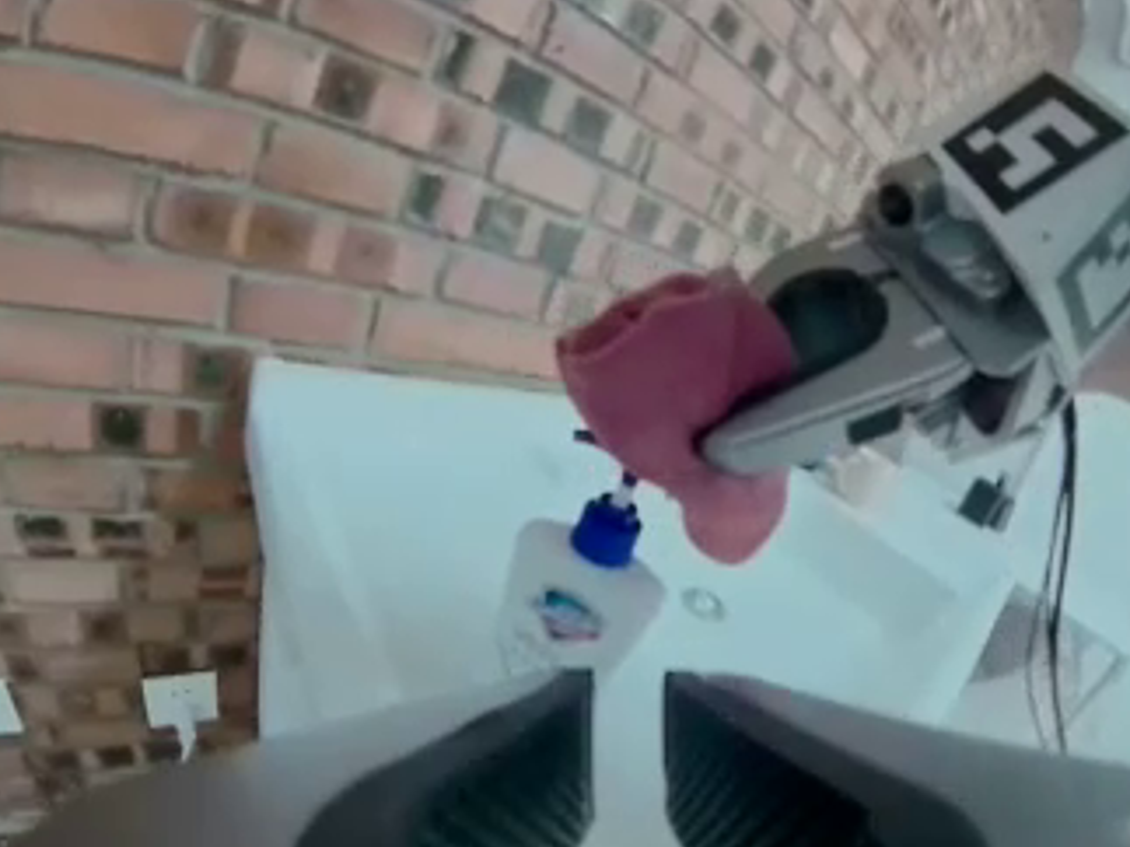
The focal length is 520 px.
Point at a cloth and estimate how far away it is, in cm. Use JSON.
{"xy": [680, 348], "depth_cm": 17.6}
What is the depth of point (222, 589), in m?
0.464
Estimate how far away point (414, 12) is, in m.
0.336
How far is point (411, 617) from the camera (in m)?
0.304
